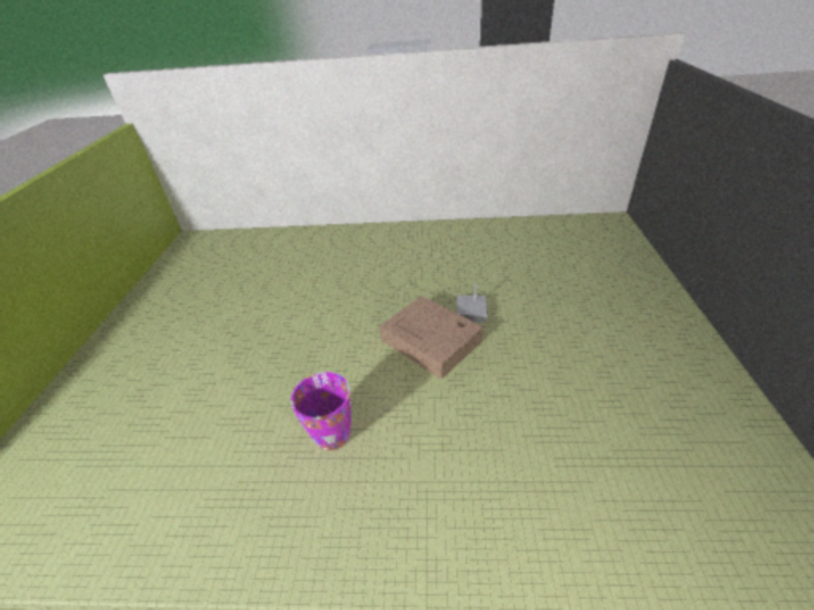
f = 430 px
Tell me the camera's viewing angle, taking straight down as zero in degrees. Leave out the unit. 50
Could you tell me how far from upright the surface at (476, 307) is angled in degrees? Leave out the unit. 87
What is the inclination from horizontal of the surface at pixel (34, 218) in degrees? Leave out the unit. 90
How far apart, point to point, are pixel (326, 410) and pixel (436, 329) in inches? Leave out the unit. 10.4
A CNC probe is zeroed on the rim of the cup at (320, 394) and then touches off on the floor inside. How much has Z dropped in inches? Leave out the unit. 4.1
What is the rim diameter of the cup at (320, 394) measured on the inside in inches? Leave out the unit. 3.3
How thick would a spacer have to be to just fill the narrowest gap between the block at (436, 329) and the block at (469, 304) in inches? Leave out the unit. 0.6
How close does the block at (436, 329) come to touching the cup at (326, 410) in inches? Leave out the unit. 6.8
